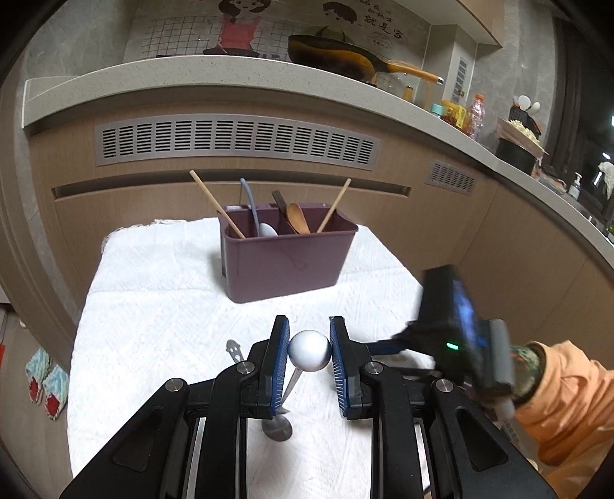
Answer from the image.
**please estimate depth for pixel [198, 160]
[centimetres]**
Depth: 37.1 cm.

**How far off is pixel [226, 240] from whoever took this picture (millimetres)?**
Estimated at 258 mm.

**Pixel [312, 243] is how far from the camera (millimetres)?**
Its depth is about 305 mm.

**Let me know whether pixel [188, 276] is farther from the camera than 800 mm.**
nope

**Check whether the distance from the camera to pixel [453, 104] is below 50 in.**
yep

